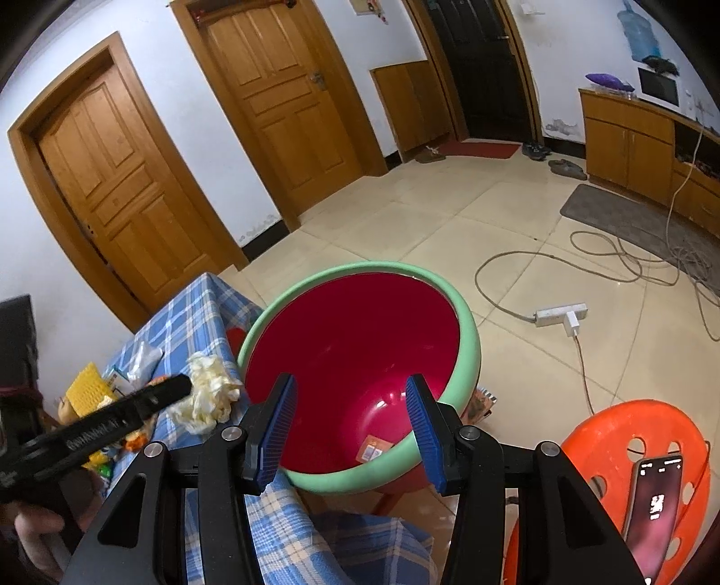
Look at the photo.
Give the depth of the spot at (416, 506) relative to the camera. Roughly 490 mm.
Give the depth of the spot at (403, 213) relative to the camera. Roughly 1508 mm.
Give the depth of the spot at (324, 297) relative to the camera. Roughly 339 mm.
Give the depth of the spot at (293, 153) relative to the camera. Roughly 1830 mm.
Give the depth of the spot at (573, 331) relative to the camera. Roughly 625 mm.
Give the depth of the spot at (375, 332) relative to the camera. Roughly 374 mm.
